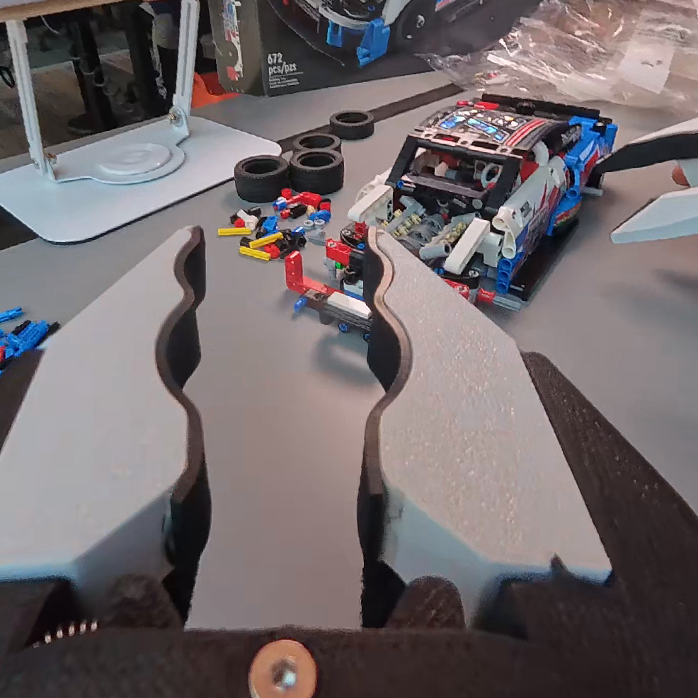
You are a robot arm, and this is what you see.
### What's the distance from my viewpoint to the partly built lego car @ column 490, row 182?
339 millimetres

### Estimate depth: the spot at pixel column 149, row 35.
1861 millimetres

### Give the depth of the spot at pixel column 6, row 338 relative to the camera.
293 millimetres

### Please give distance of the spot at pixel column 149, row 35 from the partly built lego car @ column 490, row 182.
2009 millimetres

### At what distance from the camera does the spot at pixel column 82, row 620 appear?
66 millimetres

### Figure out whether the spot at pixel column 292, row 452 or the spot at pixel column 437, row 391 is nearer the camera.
the spot at pixel column 437, row 391

